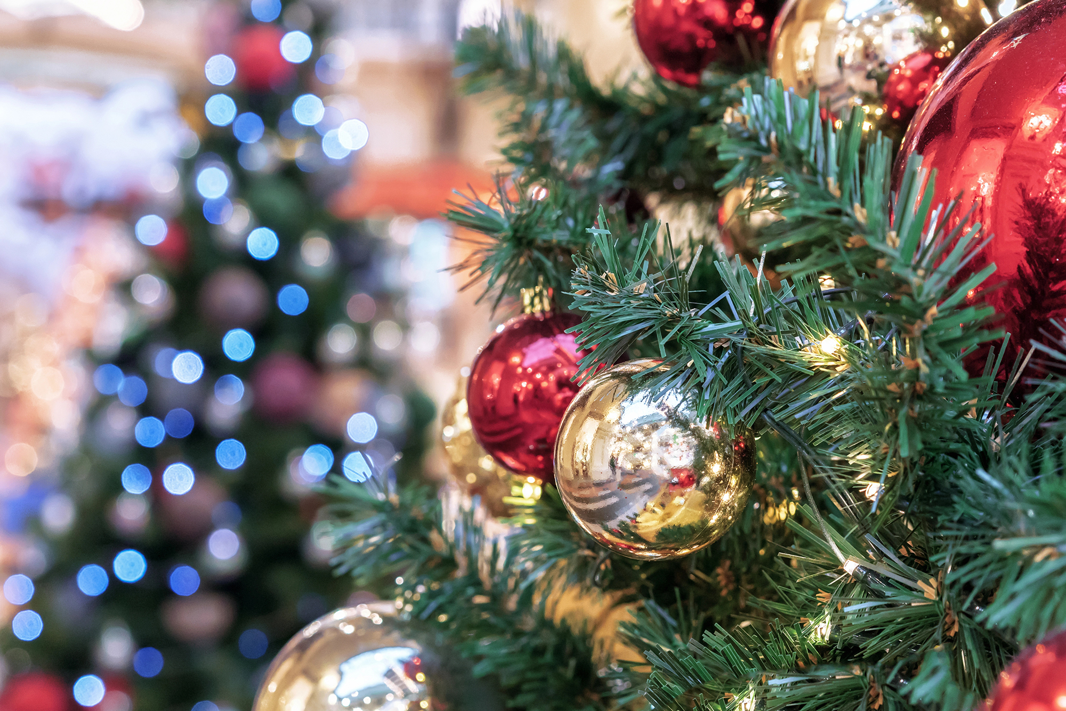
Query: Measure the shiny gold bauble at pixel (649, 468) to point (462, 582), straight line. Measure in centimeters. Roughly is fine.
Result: That's roughly 20cm.
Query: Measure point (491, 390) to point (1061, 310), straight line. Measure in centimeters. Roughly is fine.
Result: That's roughly 24cm.
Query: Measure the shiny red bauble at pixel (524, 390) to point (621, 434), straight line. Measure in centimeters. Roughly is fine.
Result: That's roughly 10cm.
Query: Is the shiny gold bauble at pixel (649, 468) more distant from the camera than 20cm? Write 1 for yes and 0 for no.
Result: 1
